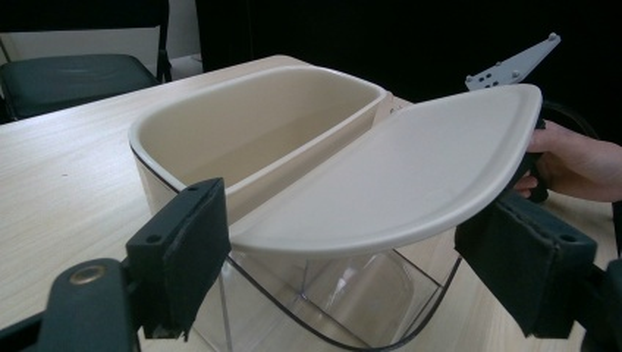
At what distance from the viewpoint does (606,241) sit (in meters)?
0.333

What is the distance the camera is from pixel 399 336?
0.224 meters

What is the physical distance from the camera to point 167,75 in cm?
106.9

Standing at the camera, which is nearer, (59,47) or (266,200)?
(266,200)

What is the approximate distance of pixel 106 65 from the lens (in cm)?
106.7

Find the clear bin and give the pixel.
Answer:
(352, 292)

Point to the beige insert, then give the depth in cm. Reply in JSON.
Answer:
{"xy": [255, 125], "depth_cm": 21.9}

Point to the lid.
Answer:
(396, 176)

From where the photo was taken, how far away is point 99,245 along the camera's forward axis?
24.9 centimetres

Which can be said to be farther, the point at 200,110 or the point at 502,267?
the point at 200,110

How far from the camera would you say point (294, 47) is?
1096 mm

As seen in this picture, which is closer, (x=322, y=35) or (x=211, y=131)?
(x=211, y=131)

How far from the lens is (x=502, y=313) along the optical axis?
24.9 centimetres

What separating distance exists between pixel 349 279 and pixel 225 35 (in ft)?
4.343

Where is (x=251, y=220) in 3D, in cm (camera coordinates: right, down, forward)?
(-2.2, 1.6, 11.6)

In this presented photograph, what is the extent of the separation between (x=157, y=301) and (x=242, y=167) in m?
0.163

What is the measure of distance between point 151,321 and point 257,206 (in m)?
0.068

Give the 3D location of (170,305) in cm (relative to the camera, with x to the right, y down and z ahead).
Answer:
(-2.8, 2.6, 6.3)

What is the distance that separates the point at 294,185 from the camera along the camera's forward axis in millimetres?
149

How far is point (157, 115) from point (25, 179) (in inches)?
9.31
